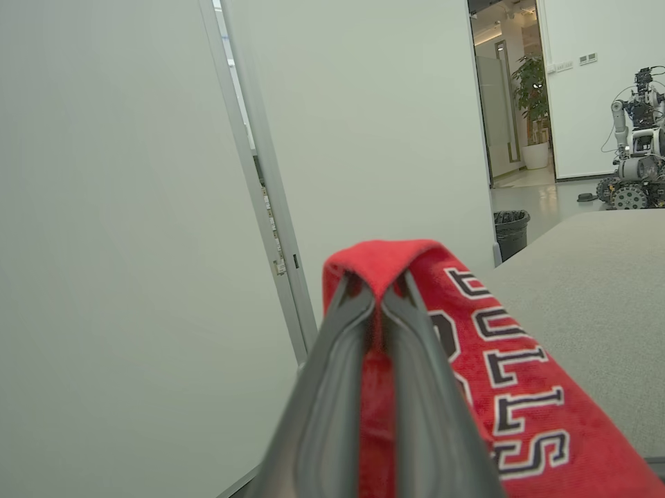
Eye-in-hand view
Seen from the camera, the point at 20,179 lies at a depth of 0.52 meters.
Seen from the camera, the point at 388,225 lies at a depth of 0.99 meters.
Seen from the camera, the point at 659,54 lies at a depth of 2.63 meters.
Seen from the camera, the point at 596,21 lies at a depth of 2.99 meters.
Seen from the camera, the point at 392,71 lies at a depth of 0.98 meters.
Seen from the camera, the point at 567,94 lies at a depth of 3.40 meters.
